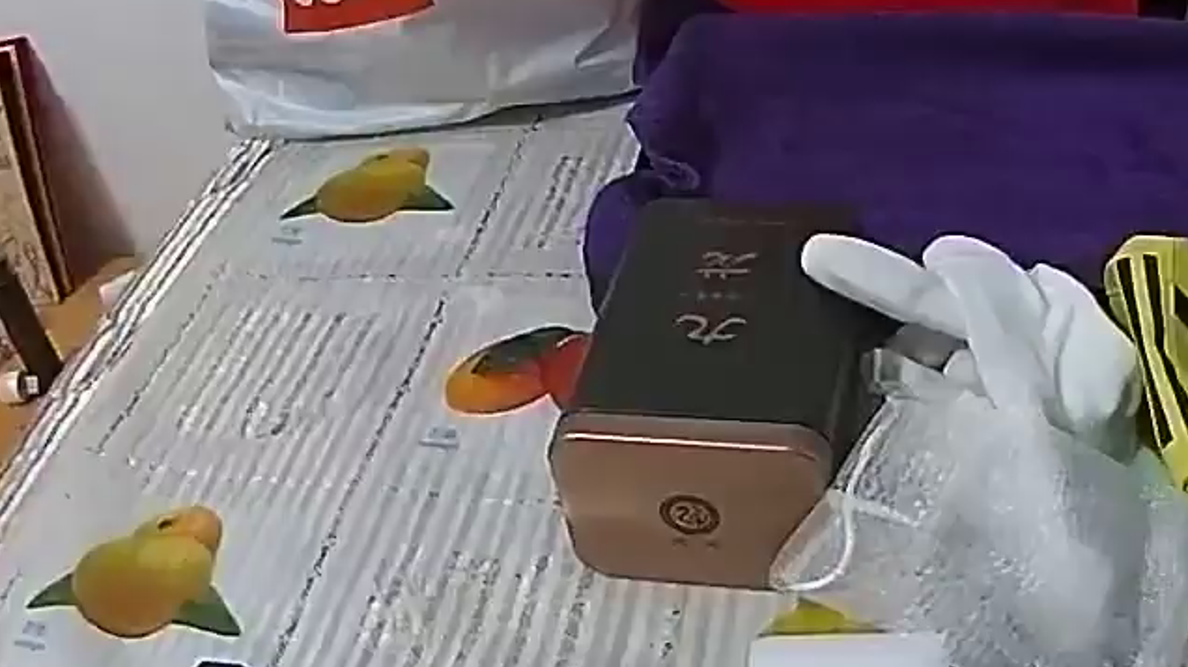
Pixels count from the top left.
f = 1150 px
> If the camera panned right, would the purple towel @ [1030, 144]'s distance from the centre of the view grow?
no
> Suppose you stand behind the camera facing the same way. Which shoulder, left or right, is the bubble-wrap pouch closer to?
right
